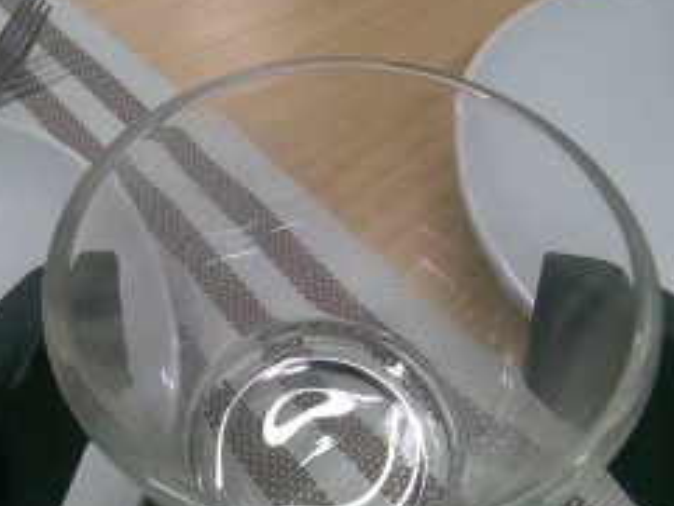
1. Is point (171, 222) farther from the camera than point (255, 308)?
No.
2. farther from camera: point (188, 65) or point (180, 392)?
Looks like point (188, 65).
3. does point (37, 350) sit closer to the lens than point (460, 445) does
Yes.
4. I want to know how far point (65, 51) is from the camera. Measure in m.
Around 0.235 m.
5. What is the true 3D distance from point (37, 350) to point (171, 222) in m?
Straight line: 0.040 m.
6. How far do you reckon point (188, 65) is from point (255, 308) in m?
It comes to 0.134 m.
